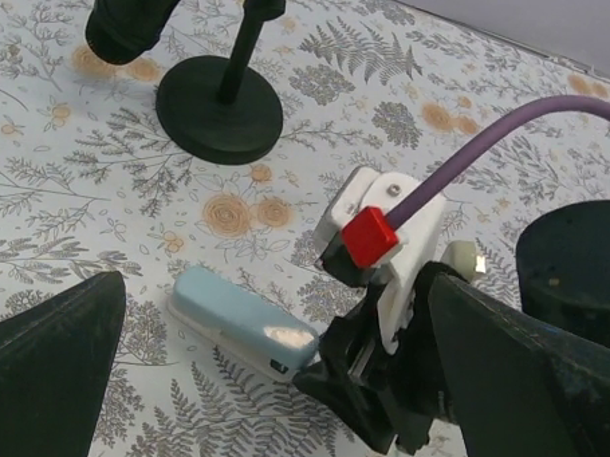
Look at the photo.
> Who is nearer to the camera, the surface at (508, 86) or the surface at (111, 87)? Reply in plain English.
The closer one is the surface at (111, 87).
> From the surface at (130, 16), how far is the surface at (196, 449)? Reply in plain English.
Best guess: 28.8 centimeters.
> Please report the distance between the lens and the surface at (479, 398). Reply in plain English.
Roughly 11.7 centimeters from the viewpoint.
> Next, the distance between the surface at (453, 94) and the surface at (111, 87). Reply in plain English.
Looks like 38.4 centimeters.
